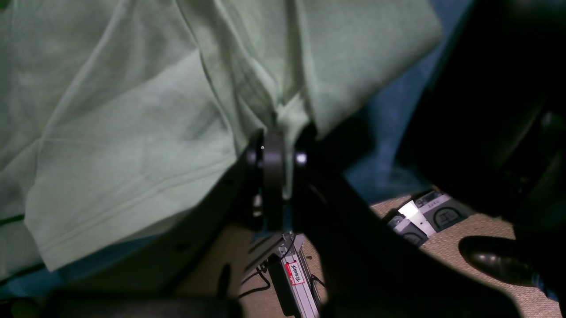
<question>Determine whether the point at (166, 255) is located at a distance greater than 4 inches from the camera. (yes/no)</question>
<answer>no</answer>
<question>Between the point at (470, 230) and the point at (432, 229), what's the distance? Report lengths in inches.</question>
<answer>approx. 3.7 inches</answer>
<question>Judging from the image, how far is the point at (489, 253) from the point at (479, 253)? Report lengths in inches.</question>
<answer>approx. 0.7 inches</answer>
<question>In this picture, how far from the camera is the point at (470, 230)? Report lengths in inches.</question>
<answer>approx. 22.7 inches</answer>
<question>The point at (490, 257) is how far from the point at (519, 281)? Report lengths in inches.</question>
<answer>approx. 2.4 inches</answer>
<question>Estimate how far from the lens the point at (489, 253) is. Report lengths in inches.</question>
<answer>approx. 20.0 inches</answer>
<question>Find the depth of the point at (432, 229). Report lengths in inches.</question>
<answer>approx. 22.7 inches</answer>
